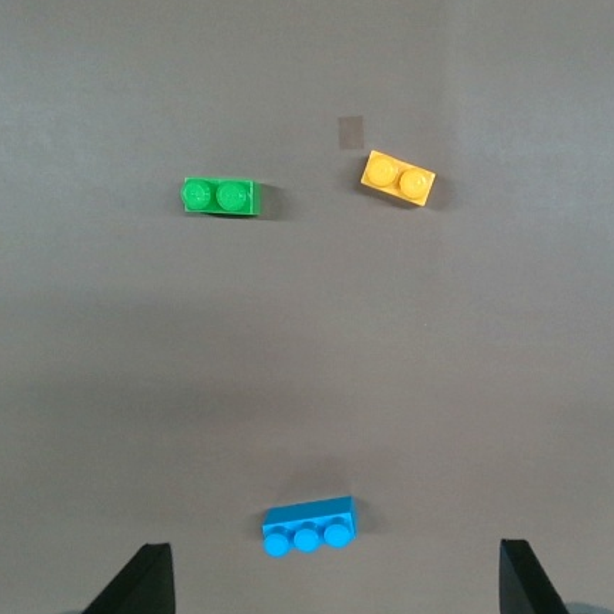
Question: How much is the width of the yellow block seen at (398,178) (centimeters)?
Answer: 3.1 centimeters.

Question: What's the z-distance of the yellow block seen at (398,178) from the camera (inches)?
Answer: 19.7 inches.

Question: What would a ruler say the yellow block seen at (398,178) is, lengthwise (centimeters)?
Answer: 6.1 centimeters.

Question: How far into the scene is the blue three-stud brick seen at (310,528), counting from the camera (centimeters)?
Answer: 56.5 centimeters.

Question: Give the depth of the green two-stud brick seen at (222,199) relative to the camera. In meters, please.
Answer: 0.488 meters.

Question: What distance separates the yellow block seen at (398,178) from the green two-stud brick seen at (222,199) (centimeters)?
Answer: 15.9 centimeters.

